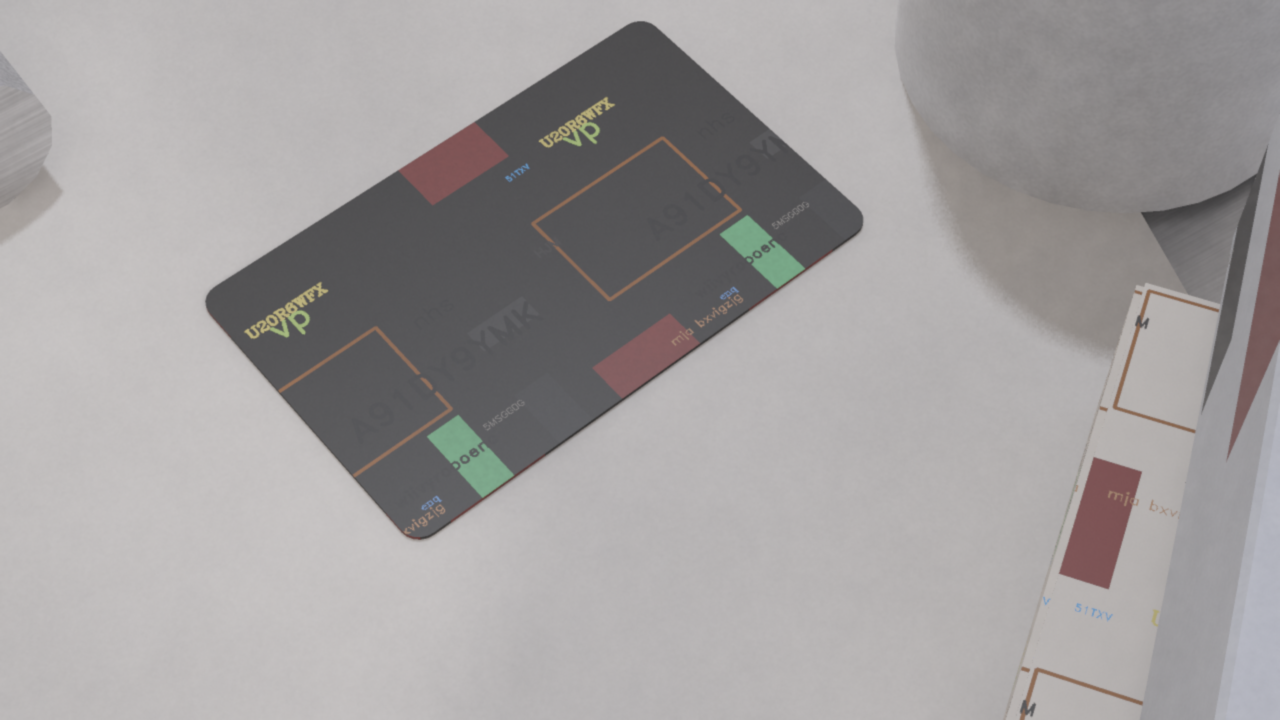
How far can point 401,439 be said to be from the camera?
0.31 meters

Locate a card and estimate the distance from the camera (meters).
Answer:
[529,274], 0.324 meters

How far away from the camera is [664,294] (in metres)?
0.32

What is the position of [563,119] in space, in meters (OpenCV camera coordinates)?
(-0.012, -0.038, 0.340)

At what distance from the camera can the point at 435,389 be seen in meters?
0.31

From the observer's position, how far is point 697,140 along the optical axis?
13.28 inches

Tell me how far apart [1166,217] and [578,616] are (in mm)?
112

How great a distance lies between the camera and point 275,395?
1.028 feet

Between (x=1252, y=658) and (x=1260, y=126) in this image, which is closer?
(x=1252, y=658)

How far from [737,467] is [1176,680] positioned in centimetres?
9.5

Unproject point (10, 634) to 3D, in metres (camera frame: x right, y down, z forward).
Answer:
(-0.085, 0.037, 0.293)

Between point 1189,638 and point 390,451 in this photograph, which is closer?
point 1189,638

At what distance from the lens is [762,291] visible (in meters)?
0.32

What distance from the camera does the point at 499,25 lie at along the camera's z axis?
351mm

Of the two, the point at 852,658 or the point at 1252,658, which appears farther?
the point at 852,658

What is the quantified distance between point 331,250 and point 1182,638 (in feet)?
0.49

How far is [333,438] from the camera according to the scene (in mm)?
308
